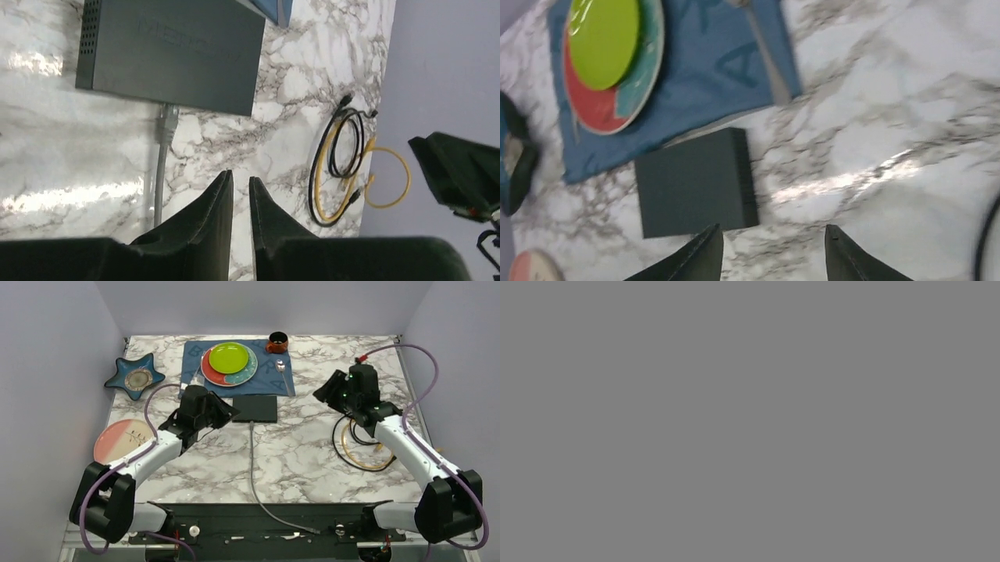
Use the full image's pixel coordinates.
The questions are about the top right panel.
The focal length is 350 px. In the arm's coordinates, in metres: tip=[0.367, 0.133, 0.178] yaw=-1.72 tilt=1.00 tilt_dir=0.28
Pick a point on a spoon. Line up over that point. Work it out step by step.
Spoon: pixel (753, 16)
Where the gripper would land: (888, 210)
Offset right in the picture ≈ -0.124 m
Offset up in the picture ≈ 0.187 m
Picture right, in the arm's axes = (cos(yaw), sin(yaw)) = (cos(-1.72), sin(-1.72)) = (-0.149, -0.989)
Picture up, in the arm's axes = (-sin(yaw), cos(yaw)) = (0.989, -0.149)
Move = offset right × picture right + offset up × picture up = -0.124 × (-0.149, -0.989) + 0.187 × (0.989, -0.149) = (0.203, 0.095) m
Goal = tip + move = (0.367, 0.133) + (0.203, 0.095) = (0.570, 0.228) m
Length of the move = √(0.203² + 0.095²) = 0.224 m
Lined up to begin with (within 0.02 m)? 0.224 ≥ 0.02, so no
